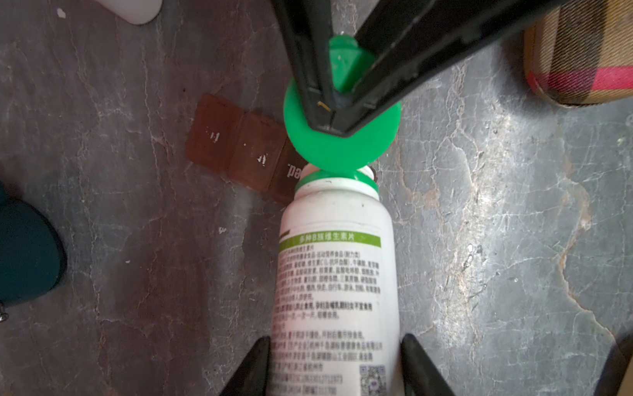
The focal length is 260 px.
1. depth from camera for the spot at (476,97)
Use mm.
153 mm
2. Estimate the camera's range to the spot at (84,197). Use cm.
20.9 cm
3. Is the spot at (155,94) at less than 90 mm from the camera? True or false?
false
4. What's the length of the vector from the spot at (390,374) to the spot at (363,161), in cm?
6.6 cm
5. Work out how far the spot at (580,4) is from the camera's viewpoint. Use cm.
11.5 cm
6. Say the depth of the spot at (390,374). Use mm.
75 mm
